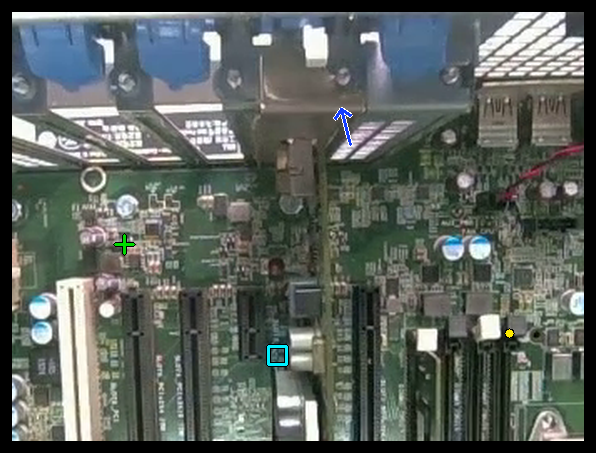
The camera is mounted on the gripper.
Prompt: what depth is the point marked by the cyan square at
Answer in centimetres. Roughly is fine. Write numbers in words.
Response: twenty-three centimetres

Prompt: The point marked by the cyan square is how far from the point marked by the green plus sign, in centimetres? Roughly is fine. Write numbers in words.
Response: seven centimetres

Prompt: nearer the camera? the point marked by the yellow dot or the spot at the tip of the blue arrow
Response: the spot at the tip of the blue arrow

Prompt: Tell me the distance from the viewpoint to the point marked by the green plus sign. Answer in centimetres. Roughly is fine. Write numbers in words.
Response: twenty-three centimetres

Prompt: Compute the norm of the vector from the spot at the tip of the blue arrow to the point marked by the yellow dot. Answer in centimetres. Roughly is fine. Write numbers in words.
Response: twelve centimetres

